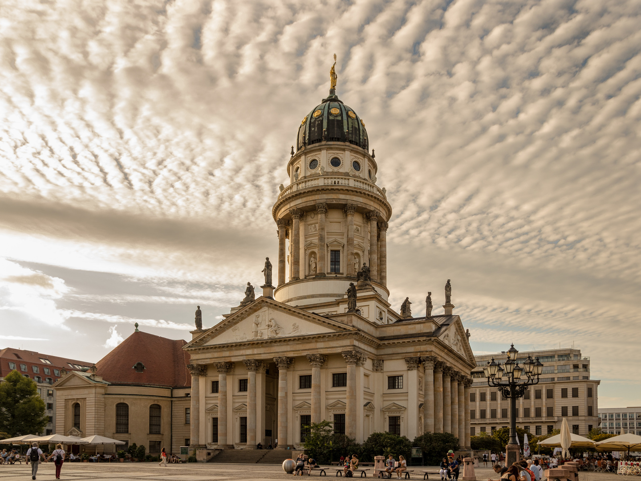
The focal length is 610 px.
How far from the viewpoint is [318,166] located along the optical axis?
67.9m

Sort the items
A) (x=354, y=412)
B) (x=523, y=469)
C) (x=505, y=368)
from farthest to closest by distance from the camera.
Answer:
1. (x=354, y=412)
2. (x=505, y=368)
3. (x=523, y=469)

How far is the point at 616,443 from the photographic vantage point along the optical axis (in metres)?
42.7

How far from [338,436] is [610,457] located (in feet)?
80.4

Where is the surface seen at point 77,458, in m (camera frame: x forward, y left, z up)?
(56.88, 22.70, -20.33)

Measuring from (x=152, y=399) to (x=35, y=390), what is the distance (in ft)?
62.2

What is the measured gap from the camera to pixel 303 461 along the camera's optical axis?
114 feet

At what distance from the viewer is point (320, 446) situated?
46938 millimetres

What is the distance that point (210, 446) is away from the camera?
5650 centimetres

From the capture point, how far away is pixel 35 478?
28.1 meters

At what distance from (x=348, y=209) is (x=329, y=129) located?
10785 mm

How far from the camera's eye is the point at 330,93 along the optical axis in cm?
7562

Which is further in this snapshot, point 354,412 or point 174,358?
point 174,358

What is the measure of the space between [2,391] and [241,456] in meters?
38.0

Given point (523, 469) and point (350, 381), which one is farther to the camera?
point (350, 381)

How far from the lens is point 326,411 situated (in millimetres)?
52781

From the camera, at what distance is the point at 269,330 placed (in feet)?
181

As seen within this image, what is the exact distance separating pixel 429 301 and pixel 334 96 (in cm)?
2830

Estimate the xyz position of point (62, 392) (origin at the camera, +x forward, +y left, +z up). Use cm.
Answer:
(6676, 2830, -1668)

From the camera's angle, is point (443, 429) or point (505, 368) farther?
point (443, 429)

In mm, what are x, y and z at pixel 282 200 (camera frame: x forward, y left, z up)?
(68439, 4228, 4483)

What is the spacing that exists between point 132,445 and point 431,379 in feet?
99.5

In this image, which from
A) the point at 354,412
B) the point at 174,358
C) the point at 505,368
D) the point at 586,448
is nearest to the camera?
the point at 505,368
